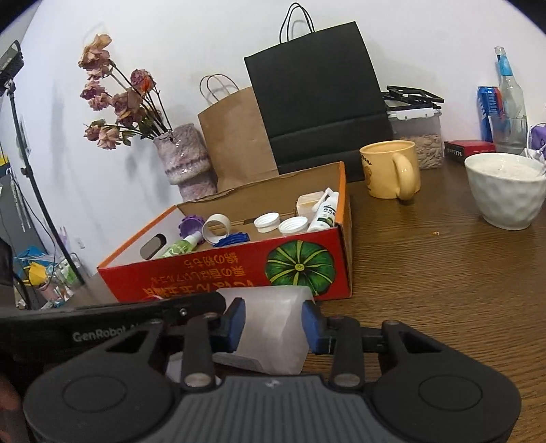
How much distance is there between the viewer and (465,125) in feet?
1.371

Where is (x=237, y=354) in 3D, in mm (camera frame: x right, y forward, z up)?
(-25, 161, -74)

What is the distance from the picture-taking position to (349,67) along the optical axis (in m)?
0.372

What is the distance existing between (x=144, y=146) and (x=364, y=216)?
2.622 ft

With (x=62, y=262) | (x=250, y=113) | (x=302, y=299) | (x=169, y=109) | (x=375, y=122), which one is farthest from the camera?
(x=62, y=262)

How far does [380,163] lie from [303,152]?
203mm

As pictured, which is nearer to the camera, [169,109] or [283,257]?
[283,257]

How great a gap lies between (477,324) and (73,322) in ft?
0.789

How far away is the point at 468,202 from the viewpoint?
0.899 ft

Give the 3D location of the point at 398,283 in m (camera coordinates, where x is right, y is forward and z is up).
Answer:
(0.111, 0.206, -0.033)

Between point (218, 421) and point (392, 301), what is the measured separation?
7.30 inches

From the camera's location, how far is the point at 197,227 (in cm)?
42.8

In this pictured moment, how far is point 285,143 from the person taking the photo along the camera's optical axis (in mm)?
507

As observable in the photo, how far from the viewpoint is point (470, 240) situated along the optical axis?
212mm

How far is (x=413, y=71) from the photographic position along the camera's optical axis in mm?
405

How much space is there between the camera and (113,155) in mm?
852

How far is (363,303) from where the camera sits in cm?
20.0

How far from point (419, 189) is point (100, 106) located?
834 mm

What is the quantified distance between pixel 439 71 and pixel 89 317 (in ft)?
2.253

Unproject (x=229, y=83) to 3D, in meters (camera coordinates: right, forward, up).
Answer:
(-0.118, 0.567, 0.430)

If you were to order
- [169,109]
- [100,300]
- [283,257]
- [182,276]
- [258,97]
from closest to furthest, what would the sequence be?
[283,257]
[182,276]
[100,300]
[258,97]
[169,109]

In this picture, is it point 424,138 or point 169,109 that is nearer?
point 424,138
